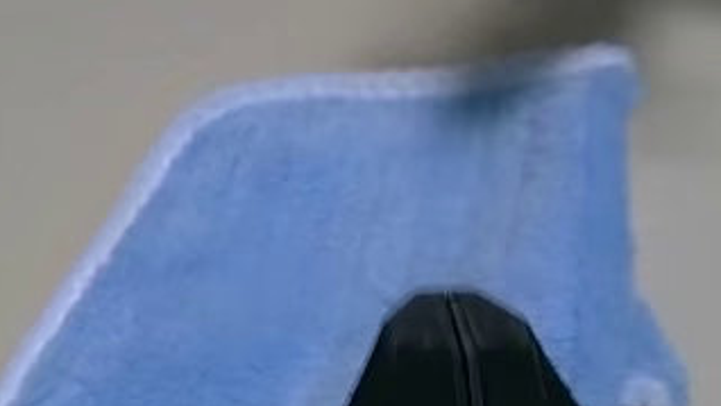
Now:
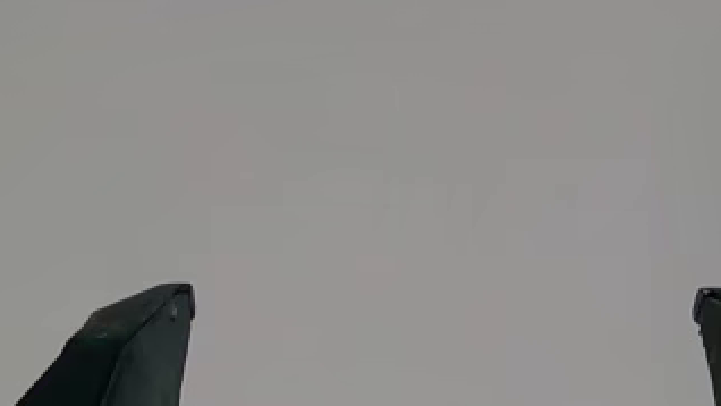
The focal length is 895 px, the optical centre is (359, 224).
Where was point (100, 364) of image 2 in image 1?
on the gripper
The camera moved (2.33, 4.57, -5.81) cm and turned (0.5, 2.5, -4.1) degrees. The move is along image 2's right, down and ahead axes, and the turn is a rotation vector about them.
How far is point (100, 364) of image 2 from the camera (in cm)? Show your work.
Same point in image 1: it moves with the camera, so can't triangulate
Estimated depth ≈ 9.1 cm
